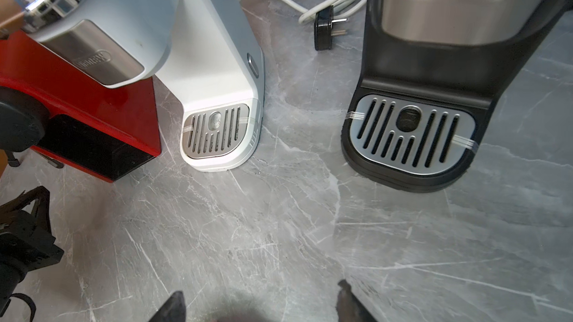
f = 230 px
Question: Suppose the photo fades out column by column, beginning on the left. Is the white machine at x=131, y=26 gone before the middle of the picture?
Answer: yes

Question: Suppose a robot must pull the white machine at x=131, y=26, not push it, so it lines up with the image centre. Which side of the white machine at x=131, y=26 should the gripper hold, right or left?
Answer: right

